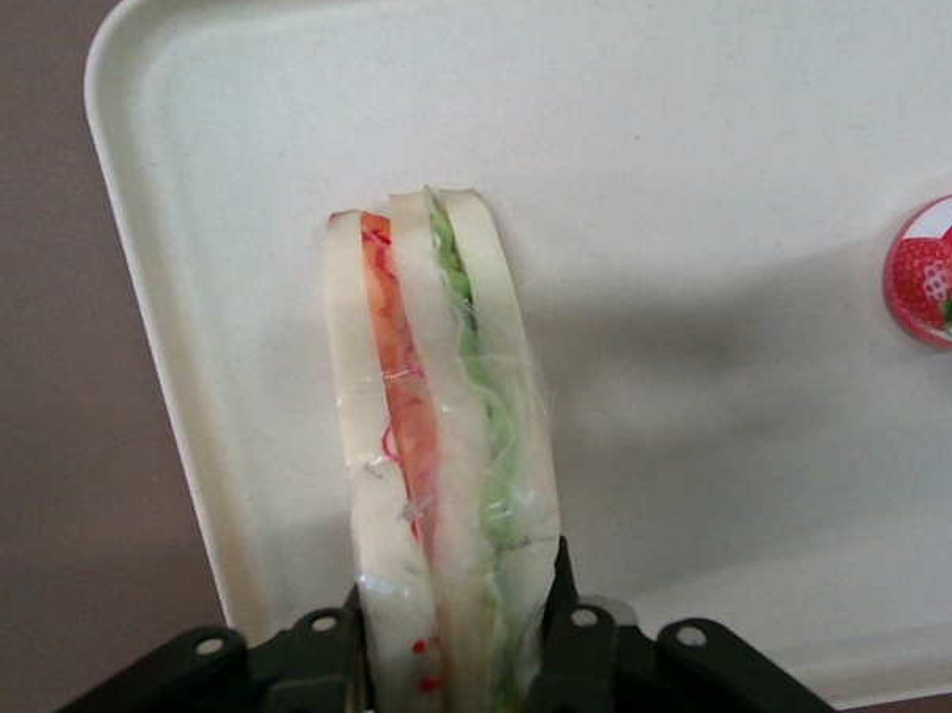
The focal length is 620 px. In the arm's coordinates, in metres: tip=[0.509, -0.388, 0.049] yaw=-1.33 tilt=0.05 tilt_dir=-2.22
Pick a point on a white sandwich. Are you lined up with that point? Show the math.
White sandwich: pixel (442, 475)
Spot straight below the gripper: (465, 539)
Error right in the picture ≈ -0.003 m
Error up in the picture ≈ 0.032 m
Picture right, in the arm's axes = (cos(yaw), sin(yaw)) = (cos(-1.33), sin(-1.33)) = (0.238, -0.971)
Picture up, in the arm's axes = (-sin(yaw), cos(yaw)) = (0.971, 0.238)
Move = error right · picture right + error up · picture up = -0.003 · (0.238, -0.971) + 0.032 · (0.971, 0.238) = (0.030, 0.011) m
New position = tip + move = (0.509, -0.388) + (0.030, 0.011) = (0.539, -0.377) m
Length of the move = √(0.030² + 0.011²) = 0.032 m
Lined up (within 0.02 m)? 0.032 ≥ 0.02, so no
